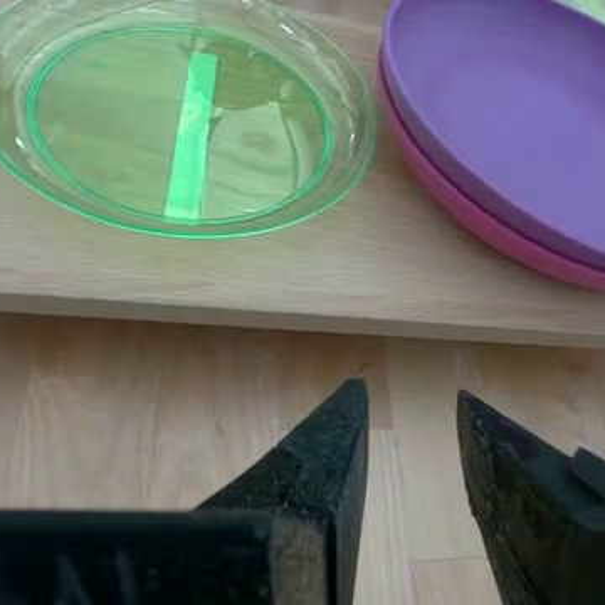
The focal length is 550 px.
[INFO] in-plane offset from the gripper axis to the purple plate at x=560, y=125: Right: 9.7 cm and up: 4.4 cm
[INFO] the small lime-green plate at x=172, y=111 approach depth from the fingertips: 14.3 cm
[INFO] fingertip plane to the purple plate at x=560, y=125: 20.1 cm
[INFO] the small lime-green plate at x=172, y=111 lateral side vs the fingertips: Left
